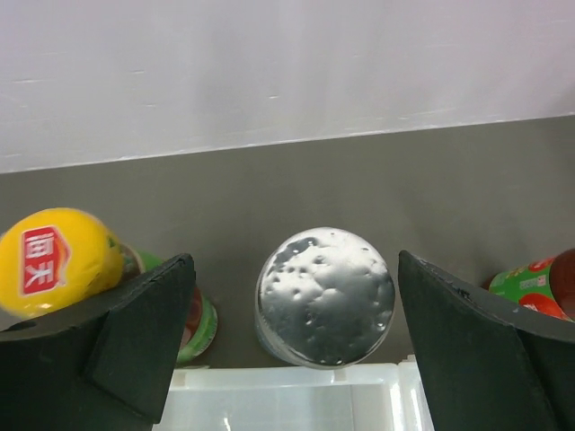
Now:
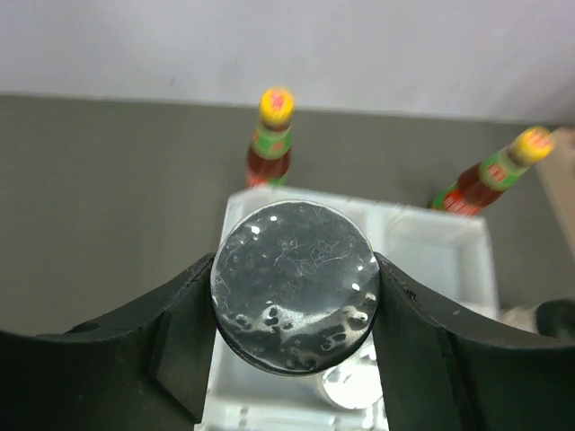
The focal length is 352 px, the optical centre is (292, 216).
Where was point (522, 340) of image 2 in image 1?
on the gripper
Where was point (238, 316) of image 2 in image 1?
moved
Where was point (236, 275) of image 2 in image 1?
moved
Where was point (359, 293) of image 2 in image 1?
moved
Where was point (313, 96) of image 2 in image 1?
[256, 128]
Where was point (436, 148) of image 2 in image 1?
[474, 183]
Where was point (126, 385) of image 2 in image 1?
on the gripper
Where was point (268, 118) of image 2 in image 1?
hidden
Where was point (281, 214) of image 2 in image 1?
moved
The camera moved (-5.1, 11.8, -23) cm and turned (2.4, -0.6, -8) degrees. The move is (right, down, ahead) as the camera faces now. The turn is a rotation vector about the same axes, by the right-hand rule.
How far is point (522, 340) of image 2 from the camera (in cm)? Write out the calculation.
Same point in image 1: it moves with the camera, so can't triangulate
Estimated depth ≈ 6.0 cm
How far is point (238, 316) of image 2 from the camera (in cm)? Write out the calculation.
Same point in image 1: it moved, so can't triangulate
Estimated depth ≈ 10.8 cm
